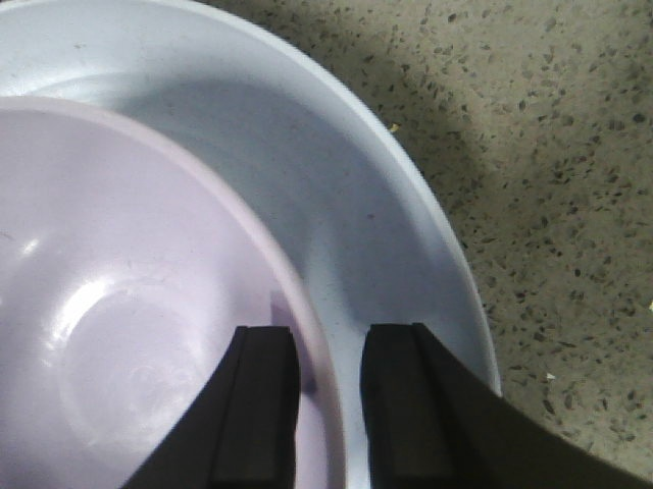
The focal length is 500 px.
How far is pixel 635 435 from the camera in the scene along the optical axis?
0.437 ft

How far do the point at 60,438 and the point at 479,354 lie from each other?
0.122 meters

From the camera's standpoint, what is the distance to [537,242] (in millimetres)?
142

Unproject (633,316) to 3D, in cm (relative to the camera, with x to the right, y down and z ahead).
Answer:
(8.2, 2.4, 13.7)

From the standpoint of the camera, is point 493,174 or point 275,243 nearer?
point 275,243

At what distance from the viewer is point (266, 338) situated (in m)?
0.098

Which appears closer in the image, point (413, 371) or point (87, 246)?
point (413, 371)

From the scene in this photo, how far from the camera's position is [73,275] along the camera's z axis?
15.1cm

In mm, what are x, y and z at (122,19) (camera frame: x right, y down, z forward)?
(-54, -55, 135)

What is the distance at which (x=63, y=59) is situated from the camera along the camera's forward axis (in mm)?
144

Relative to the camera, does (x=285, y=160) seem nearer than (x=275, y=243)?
No

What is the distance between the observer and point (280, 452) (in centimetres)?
7.1

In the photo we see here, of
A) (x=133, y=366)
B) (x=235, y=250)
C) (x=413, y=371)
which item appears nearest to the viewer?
(x=413, y=371)

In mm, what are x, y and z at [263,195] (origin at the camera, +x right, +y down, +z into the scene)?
(-17, -9, 139)

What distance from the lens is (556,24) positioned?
5.71 inches

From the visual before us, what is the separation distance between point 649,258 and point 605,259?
11 mm

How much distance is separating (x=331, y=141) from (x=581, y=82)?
73 millimetres

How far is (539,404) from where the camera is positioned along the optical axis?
13.8 cm

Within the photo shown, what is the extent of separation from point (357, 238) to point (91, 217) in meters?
0.072

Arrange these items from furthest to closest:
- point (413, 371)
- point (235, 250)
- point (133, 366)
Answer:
point (133, 366), point (235, 250), point (413, 371)

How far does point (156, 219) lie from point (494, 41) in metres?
0.108

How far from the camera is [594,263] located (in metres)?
0.139
